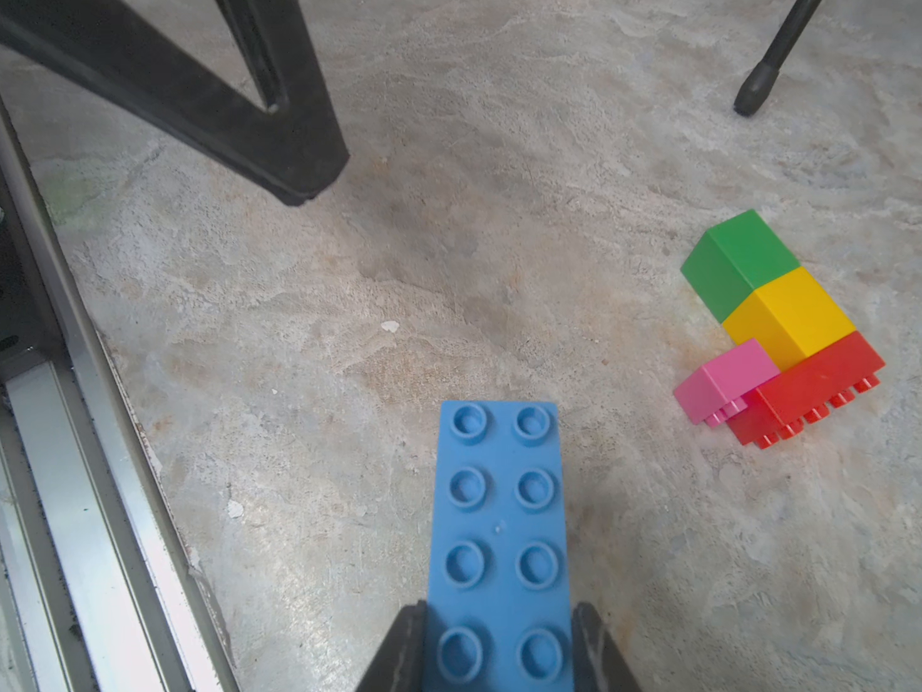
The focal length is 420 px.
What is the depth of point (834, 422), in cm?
22.0
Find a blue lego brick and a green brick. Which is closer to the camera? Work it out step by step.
Blue lego brick: pixel (496, 643), depth: about 8.7 cm
Green brick: pixel (738, 259), depth: about 21.6 cm
Comparison: 8.7 < 21.6
Closer to the camera: blue lego brick
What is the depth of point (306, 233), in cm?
25.4
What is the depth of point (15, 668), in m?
0.168
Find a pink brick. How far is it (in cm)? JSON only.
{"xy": [709, 395], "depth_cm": 19.8}
